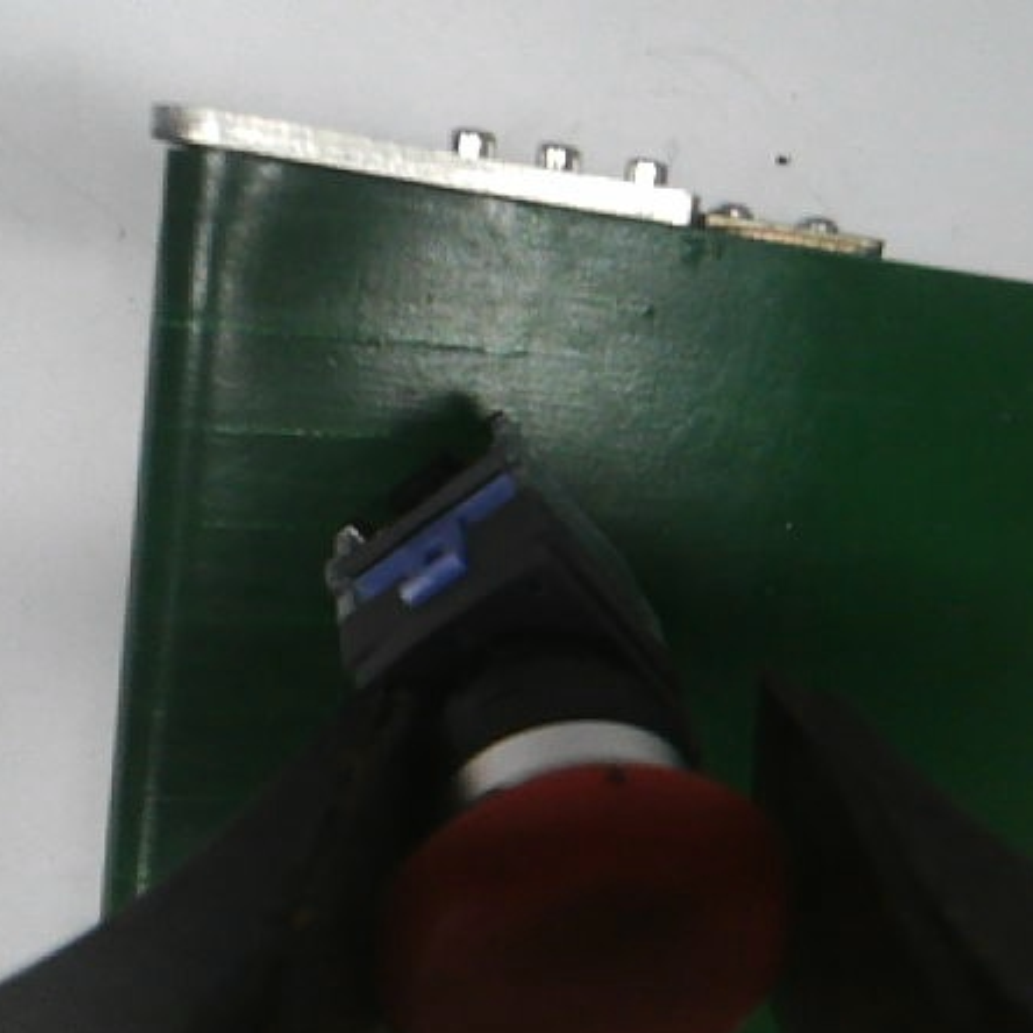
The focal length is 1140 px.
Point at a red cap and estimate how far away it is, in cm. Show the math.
Location: (587, 929)
Opposite edges: (382, 935), (782, 935)
Span in the image = 782 - 382 = 400 px
True span ≈ 3.7 cm
Depth = focal length × true span / span in the image = 1140 × 3.7 / 400 = 10.5 cm
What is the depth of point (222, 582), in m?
0.175
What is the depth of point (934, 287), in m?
0.188
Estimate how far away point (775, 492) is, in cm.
19.0
